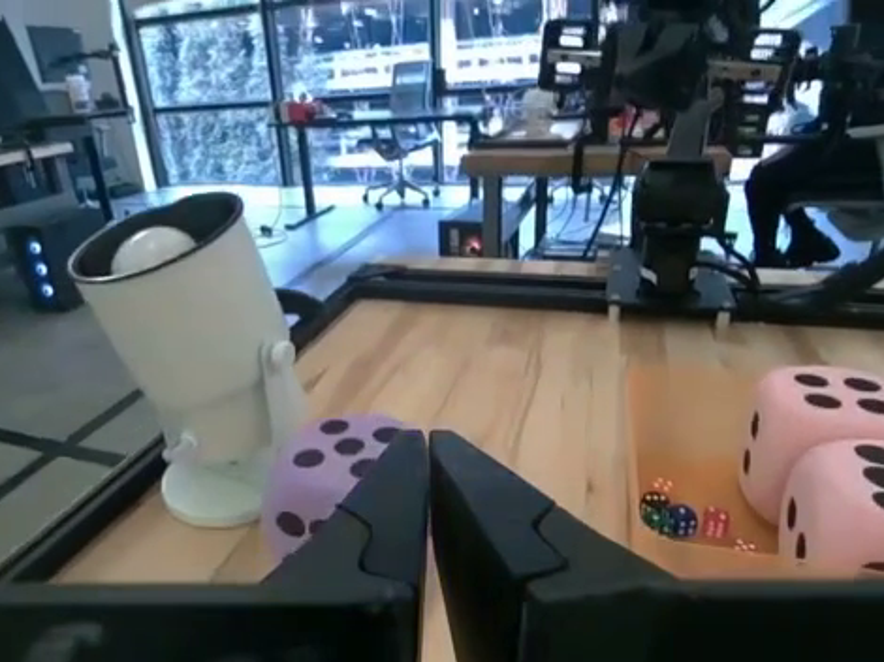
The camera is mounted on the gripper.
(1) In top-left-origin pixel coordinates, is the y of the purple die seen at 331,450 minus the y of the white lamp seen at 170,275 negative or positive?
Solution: Positive.
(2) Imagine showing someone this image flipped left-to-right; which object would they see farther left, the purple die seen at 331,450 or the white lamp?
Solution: The purple die.
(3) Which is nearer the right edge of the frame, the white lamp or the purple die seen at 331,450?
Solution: The purple die.
